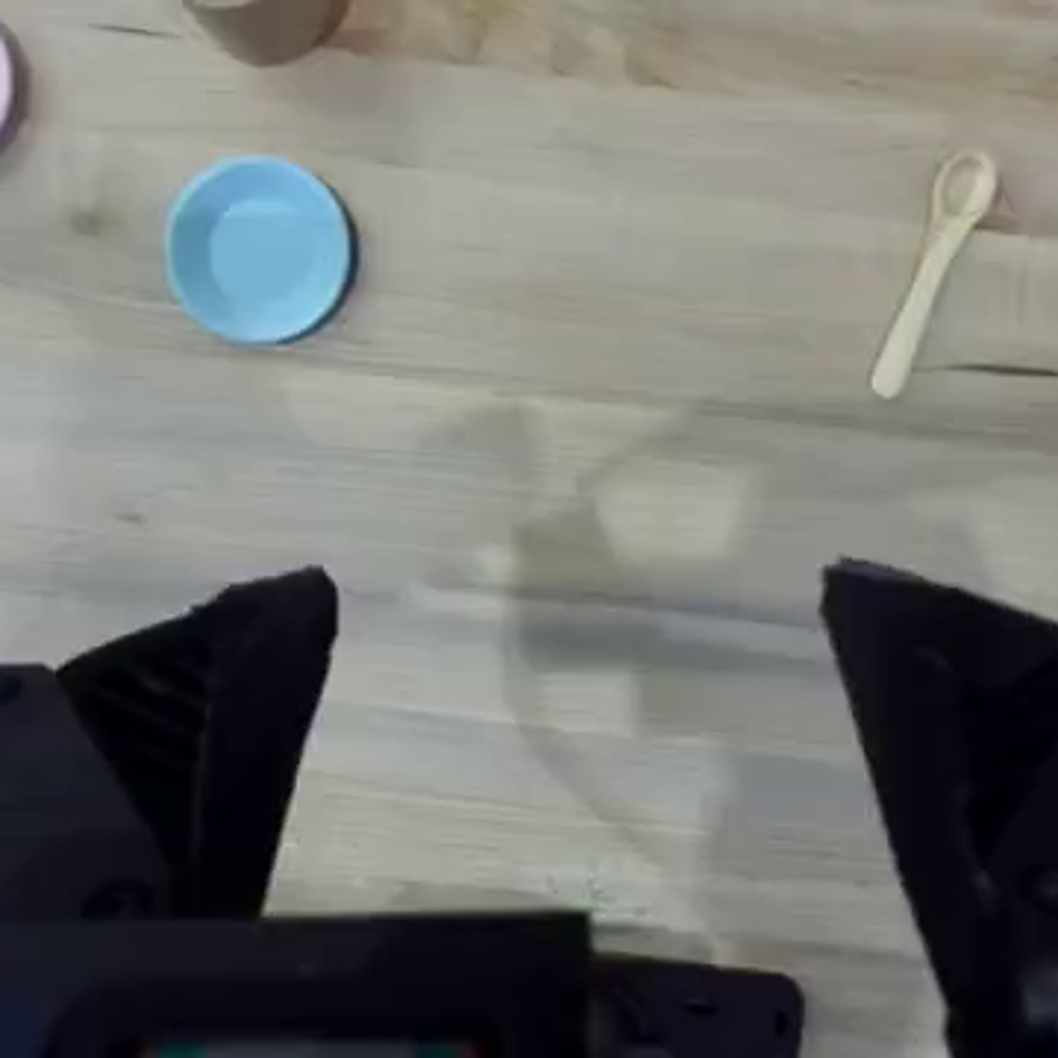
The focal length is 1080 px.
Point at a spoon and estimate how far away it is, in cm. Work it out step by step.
Position in the image: (933, 271)
Edge pixels: (870, 385), (983, 149)
Size in the image = √((983 − 870)² + (385 − 149)²) = 262 px
Physical size ≈ 11.1 cm
Distance from the camera = focal length × physical size / size in the image = 1080 × 11.1 / 262 = 45.8 cm
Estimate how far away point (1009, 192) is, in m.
0.46
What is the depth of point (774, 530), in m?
0.47
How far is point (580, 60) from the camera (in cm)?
46.2
